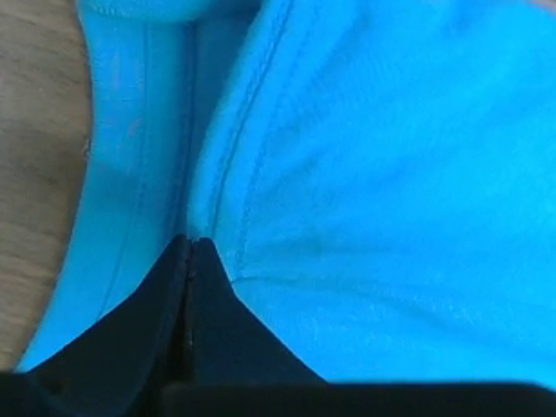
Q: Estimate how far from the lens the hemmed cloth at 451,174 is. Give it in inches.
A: 6.9 in
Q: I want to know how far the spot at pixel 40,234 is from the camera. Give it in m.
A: 0.163 m
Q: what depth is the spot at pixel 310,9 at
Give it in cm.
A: 14.6 cm
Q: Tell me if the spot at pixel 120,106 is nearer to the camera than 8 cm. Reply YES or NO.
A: NO
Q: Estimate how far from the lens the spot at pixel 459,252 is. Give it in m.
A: 0.187 m
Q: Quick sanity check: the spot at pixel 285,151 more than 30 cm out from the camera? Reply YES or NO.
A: NO
